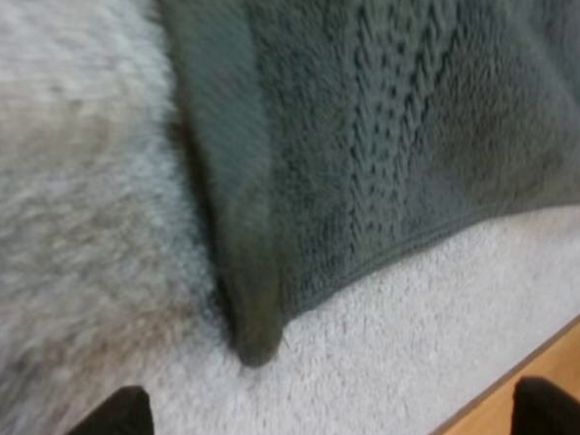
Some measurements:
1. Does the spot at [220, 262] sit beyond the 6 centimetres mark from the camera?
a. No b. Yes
b
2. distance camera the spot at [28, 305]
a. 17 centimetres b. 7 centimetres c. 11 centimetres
c
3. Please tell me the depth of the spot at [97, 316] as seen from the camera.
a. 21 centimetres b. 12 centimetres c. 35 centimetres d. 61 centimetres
b
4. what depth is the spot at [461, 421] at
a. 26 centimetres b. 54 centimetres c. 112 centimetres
a
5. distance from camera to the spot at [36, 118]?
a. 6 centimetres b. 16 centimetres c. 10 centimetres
c
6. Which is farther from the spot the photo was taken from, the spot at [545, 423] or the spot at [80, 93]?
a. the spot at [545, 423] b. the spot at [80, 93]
b
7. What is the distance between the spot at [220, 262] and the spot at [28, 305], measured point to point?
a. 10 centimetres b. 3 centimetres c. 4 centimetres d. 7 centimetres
c
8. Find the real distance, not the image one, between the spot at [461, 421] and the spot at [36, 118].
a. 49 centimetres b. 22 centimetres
b
